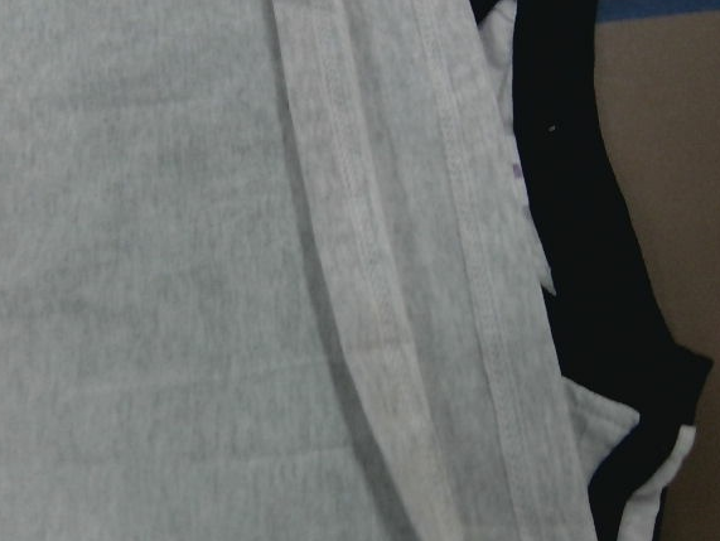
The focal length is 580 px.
Q1. How far into the scene is the point at (93, 116), counting from the camera?
A) 134.5 centimeters
B) 39.9 centimeters
C) 73.3 centimeters
D) 21.7 centimeters
A1. D)

Q2. What's the camera's distance to the point at (429, 100)?
A) 20.4 centimeters
B) 12.5 centimeters
A2. A)

Q3. In the actual world, the point at (93, 116) is how far from the point at (448, 425)?
A) 17.0 centimeters
B) 11.9 centimeters
A3. A)

